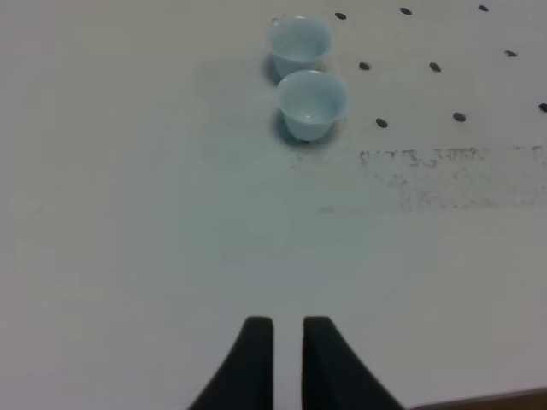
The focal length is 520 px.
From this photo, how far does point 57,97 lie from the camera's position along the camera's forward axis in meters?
0.430

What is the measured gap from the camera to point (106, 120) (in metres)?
0.422

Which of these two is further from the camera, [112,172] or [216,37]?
[216,37]

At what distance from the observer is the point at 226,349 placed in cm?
10.1

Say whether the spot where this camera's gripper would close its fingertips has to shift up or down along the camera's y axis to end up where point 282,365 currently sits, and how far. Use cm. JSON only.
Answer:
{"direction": "down", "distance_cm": 6.9}

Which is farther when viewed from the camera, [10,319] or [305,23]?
[305,23]

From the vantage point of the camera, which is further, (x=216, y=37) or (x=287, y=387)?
(x=216, y=37)

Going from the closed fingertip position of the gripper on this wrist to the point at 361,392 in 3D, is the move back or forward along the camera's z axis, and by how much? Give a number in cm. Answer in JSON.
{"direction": "back", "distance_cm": 3.6}

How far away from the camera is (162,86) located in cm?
44.9

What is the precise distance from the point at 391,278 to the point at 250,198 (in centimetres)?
12.0

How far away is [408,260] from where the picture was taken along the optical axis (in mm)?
380

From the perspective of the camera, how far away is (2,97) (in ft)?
1.389

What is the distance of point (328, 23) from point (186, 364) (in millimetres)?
360

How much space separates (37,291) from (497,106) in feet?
1.348

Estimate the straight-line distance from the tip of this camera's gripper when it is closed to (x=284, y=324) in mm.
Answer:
224

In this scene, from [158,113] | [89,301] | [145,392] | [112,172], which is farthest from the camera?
[158,113]

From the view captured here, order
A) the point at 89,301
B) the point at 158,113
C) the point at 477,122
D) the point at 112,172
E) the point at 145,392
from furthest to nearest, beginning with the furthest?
the point at 477,122 → the point at 158,113 → the point at 112,172 → the point at 89,301 → the point at 145,392

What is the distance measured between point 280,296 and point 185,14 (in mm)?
303

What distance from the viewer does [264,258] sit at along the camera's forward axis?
0.368 metres

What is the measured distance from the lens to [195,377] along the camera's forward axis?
1.033 feet

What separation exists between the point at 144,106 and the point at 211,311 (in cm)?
19.1

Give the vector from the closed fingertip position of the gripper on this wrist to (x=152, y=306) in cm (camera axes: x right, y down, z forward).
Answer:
(-8.6, 3.4, 21.7)

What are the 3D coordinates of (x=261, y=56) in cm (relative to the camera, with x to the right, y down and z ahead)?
(-1.6, -14.1, 48.3)

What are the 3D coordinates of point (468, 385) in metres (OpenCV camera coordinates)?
(0.122, 0.113, 0.334)

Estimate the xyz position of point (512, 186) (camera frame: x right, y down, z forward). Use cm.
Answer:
(19.2, -1.8, 42.9)

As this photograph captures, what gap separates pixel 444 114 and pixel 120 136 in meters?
0.280

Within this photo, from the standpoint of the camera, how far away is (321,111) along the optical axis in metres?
0.436
